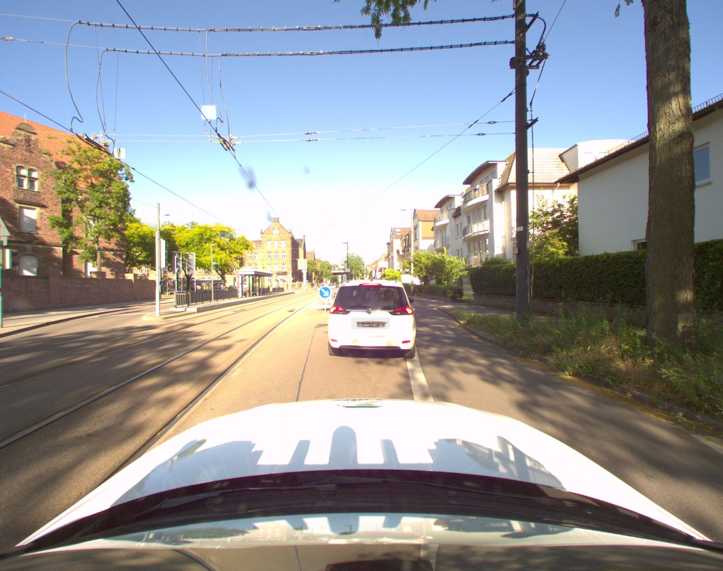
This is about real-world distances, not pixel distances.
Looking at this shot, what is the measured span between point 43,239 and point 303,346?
39152 millimetres

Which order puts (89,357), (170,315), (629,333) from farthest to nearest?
(170,315) > (89,357) > (629,333)

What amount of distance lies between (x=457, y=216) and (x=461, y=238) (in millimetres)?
2656

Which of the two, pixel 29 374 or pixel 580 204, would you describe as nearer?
pixel 29 374

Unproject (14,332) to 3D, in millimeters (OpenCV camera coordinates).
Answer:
(-12171, 1638, 10487)

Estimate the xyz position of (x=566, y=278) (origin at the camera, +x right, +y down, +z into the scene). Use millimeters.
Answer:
(7299, -250, 11181)

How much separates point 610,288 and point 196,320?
51.9 ft

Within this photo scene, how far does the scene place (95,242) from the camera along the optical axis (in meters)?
30.8

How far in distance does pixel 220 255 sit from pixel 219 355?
49226 mm

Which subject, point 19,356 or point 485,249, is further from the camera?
point 485,249

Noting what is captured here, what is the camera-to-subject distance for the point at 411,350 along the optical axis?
631 centimetres

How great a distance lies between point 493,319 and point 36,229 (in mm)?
42868

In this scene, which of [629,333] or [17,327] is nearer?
[629,333]

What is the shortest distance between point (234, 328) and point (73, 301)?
19265 mm

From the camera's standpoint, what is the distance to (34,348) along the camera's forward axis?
7941 mm

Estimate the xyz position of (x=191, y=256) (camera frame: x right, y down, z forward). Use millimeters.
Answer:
(-24806, -4216, 44189)

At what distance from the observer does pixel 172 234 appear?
5318 centimetres

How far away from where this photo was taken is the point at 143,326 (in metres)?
12.0

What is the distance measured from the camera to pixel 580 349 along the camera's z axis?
558 cm

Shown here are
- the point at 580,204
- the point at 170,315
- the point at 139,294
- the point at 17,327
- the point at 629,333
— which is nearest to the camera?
the point at 629,333

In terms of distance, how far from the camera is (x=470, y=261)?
91.0ft

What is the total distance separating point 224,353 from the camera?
22.8 ft

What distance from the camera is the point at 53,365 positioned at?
610 centimetres
